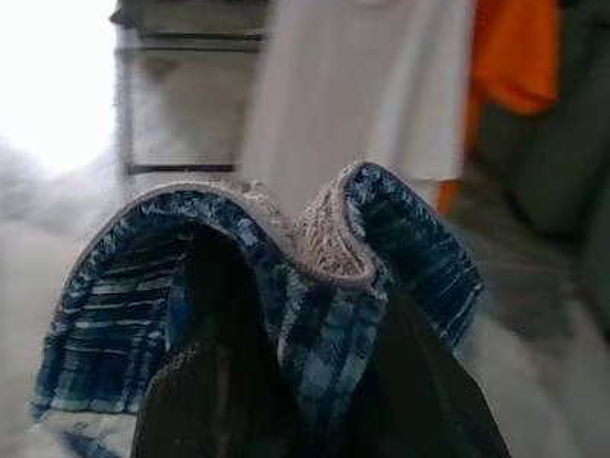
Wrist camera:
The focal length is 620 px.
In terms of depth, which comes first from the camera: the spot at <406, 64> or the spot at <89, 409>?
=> spot at <89, 409>
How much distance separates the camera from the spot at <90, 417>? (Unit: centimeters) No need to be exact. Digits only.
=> 10
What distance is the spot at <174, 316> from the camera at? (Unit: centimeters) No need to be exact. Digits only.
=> 9
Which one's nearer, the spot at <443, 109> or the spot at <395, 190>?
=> spot at <395, 190>
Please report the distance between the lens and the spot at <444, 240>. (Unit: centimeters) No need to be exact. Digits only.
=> 10
